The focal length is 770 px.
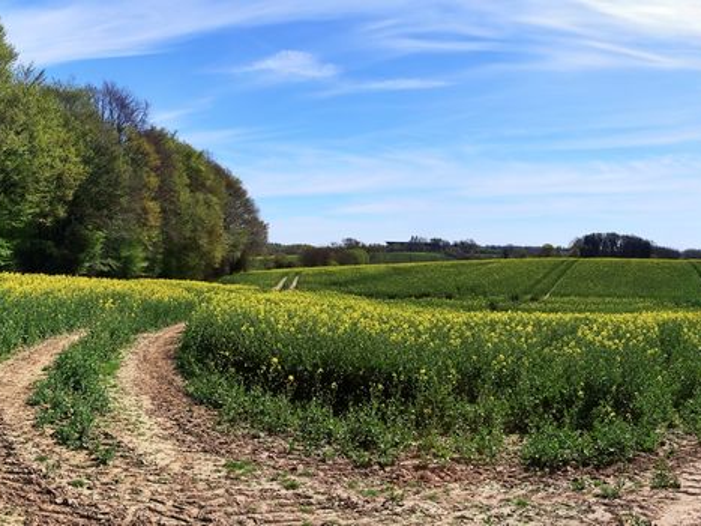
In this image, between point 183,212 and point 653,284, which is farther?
point 183,212

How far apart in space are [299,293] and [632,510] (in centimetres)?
3757

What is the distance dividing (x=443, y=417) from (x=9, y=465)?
6298 mm

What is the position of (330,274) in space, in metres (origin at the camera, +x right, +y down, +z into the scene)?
(-1.56, 1.06, 75.02)

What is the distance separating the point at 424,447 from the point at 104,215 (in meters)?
49.8

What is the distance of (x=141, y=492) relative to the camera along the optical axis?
1006 cm

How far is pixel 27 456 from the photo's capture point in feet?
37.5

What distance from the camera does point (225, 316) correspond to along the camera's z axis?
21.7 meters

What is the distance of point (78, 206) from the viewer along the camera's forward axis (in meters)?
57.1

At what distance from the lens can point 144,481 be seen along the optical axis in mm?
10448

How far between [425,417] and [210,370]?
6369 mm

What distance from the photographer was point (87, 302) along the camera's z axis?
96.2 feet

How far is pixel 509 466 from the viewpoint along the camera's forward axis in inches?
425

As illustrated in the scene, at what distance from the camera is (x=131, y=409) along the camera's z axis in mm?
14581

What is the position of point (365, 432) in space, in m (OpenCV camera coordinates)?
(0.26, 2.57, 11.94)

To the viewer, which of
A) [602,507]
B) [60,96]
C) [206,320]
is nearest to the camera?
[602,507]

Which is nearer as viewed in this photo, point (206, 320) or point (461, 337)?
point (461, 337)

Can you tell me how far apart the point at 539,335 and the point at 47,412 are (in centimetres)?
1144

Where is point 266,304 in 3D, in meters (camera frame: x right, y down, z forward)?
(-2.81, 1.45, 28.36)

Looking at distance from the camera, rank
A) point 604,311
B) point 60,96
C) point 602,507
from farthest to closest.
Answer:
point 60,96, point 604,311, point 602,507

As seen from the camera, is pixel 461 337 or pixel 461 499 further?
pixel 461 337

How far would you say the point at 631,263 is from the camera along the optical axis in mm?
71794

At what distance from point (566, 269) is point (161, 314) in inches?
1819
